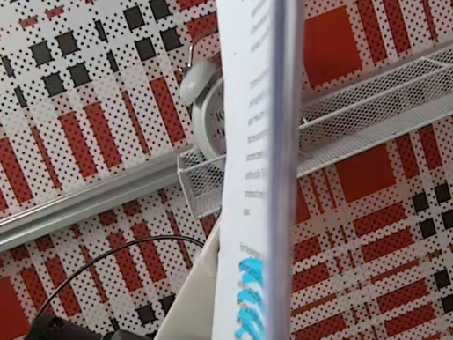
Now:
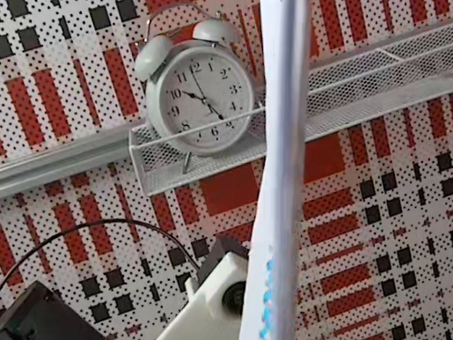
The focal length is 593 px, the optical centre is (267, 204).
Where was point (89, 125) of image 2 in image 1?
[138, 154]
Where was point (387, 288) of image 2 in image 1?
[447, 304]
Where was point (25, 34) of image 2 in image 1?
[76, 70]
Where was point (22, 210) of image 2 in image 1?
[78, 241]
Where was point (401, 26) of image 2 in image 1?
[445, 34]
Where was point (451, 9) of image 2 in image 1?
out of view
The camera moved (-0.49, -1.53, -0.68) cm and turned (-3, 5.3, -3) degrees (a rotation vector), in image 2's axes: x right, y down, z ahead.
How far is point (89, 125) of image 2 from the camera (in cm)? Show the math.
Match in image 1: (138, 154)
Lens distortion: small, but non-square pixels can throw off triangulation
Depth by eye ≈ 68.5 cm
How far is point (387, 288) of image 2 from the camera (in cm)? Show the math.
Match in image 1: (447, 304)
Lens distortion: small, but non-square pixels can throw off triangulation
Depth by eye ≈ 81.7 cm
